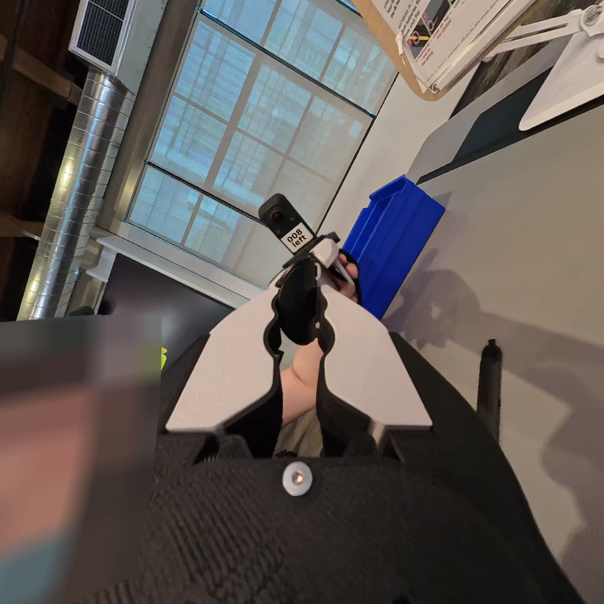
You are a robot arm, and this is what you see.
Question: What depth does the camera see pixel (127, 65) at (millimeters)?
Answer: 1896

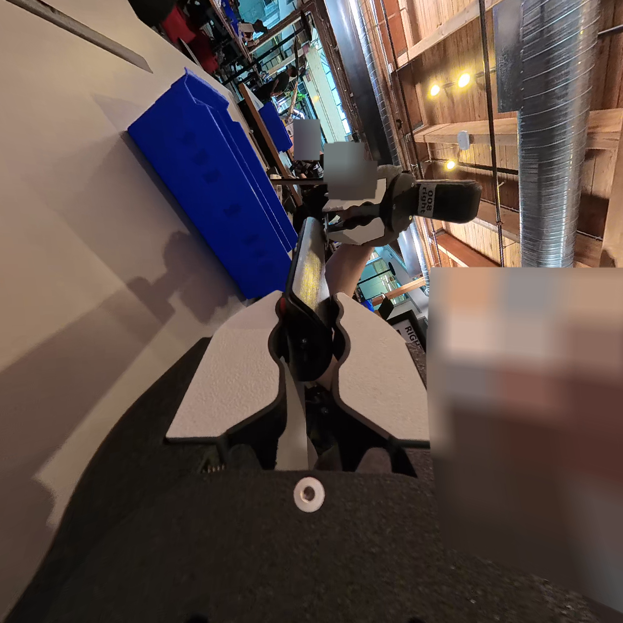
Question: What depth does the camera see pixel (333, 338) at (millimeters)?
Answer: 107

